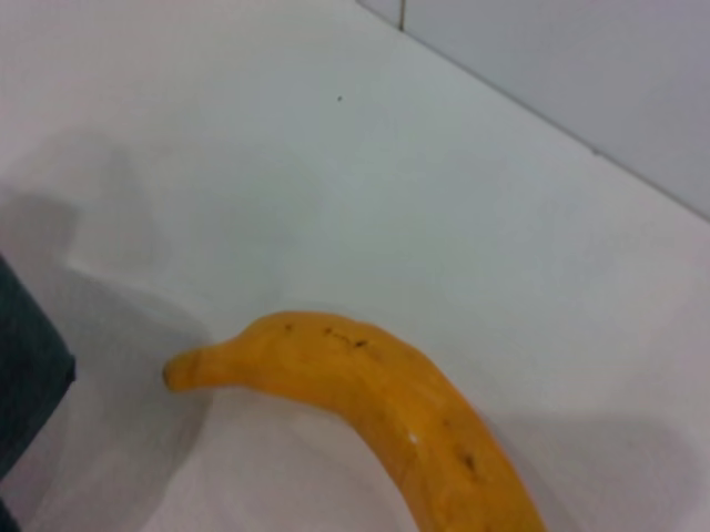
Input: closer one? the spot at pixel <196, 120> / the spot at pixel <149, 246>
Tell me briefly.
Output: The spot at pixel <149, 246>, I think.
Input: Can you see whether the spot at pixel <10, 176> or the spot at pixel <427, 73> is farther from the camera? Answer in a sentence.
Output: It would be the spot at pixel <427, 73>.
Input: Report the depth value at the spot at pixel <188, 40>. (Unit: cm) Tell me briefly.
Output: 40.0 cm or so.
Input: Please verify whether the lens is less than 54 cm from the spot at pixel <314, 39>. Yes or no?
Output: Yes.
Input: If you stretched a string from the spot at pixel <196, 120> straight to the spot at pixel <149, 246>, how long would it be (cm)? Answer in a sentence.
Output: The distance is about 8.5 cm.
